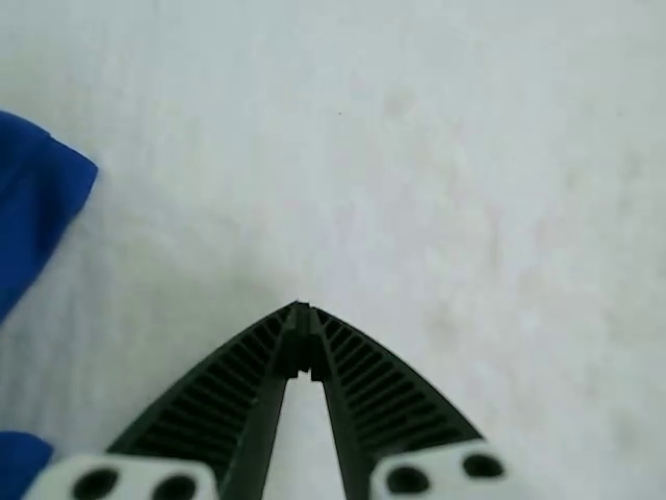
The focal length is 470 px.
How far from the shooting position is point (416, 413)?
9.0 centimetres

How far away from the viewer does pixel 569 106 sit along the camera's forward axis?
0.540 ft

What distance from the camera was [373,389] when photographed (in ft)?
0.32

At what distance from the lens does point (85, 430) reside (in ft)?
0.48

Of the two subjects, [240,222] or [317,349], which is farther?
[240,222]

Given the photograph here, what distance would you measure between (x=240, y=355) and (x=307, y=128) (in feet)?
0.28

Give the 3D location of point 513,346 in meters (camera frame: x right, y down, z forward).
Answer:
(0.057, 0.030, 0.150)

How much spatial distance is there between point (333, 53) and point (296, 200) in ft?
0.18

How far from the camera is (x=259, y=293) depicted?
153mm

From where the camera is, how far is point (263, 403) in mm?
97

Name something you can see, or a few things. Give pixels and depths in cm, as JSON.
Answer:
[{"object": "blue shirt", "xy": [31, 208], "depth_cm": 13.6}]

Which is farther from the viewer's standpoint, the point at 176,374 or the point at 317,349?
the point at 176,374

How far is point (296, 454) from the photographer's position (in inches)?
5.71

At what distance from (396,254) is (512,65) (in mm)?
80

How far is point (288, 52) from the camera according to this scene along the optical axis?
0.550 ft

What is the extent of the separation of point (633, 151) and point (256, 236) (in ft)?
0.43

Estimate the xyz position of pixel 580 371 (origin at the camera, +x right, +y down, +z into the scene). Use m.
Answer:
(0.077, 0.038, 0.148)
